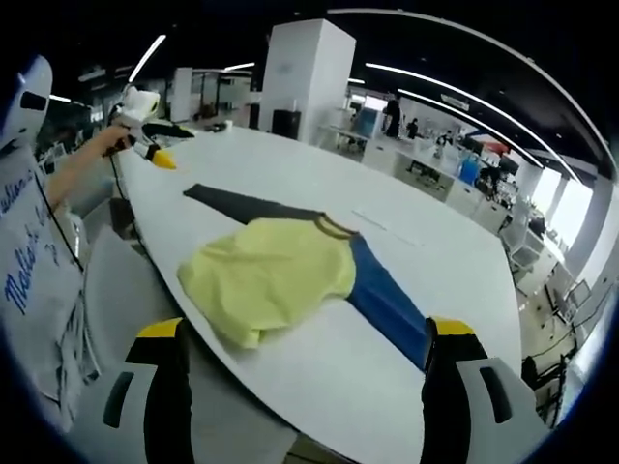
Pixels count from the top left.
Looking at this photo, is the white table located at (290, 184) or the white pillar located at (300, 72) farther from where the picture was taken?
the white pillar
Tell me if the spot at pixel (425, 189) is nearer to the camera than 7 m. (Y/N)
Y
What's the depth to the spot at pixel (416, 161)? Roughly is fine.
approximately 4.1 m
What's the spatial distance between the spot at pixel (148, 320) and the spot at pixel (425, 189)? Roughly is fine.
approximately 4.2 m
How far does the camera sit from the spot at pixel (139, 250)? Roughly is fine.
approximately 0.4 m
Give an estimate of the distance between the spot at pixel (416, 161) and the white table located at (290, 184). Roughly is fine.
approximately 4.5 m
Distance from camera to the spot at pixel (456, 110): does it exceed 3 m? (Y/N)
Y
